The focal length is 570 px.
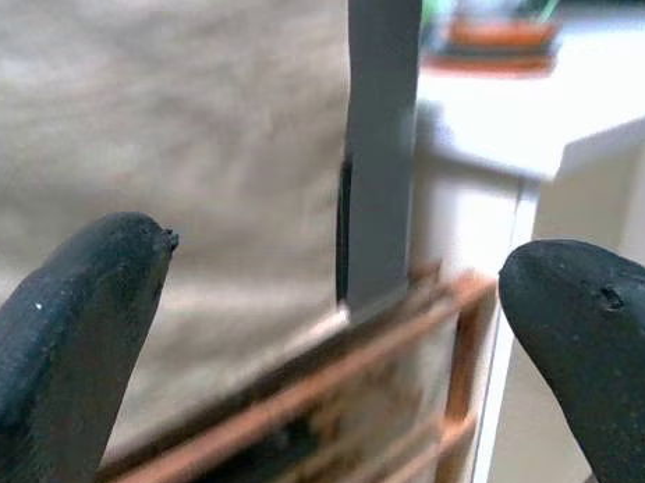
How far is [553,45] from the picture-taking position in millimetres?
849

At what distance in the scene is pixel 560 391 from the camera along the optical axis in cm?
9.0

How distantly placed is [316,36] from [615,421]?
0.953 ft

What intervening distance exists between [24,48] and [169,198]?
0.099 meters

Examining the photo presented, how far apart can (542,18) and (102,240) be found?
2.984 ft

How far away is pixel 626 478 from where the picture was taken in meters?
0.077

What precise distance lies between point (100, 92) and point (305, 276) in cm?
18.7

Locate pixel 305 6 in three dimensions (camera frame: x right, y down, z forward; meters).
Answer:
(-0.010, -0.134, 0.314)

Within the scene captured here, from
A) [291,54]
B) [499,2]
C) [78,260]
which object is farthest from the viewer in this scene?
[499,2]

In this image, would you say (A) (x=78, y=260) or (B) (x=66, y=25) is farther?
(B) (x=66, y=25)

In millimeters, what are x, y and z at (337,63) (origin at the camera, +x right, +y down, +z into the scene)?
(9, -110, 344)

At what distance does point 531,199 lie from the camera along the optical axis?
0.524 meters

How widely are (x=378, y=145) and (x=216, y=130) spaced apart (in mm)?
145

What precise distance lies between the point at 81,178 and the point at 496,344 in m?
0.470

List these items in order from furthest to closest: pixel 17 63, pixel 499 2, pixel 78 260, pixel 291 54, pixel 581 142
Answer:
pixel 499 2 → pixel 581 142 → pixel 291 54 → pixel 17 63 → pixel 78 260

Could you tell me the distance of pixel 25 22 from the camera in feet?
0.737

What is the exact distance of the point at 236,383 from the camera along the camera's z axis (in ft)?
1.221

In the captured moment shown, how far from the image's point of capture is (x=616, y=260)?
0.082 m

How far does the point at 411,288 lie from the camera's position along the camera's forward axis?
0.535 metres

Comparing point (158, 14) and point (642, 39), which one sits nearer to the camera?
point (158, 14)

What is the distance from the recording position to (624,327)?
0.240 feet

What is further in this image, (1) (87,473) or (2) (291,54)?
(2) (291,54)

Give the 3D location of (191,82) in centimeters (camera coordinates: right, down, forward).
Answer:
(-6.7, -8.1, 28.0)
